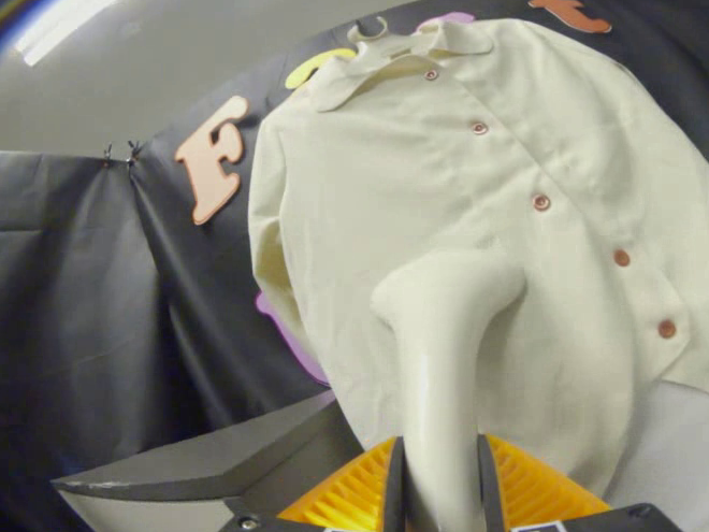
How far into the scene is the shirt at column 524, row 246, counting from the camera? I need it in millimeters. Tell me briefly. 238 millimeters or so.
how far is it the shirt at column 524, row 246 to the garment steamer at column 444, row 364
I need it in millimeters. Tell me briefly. The distance is about 145 millimeters.
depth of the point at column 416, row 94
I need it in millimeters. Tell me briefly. The depth is 313 millimeters.
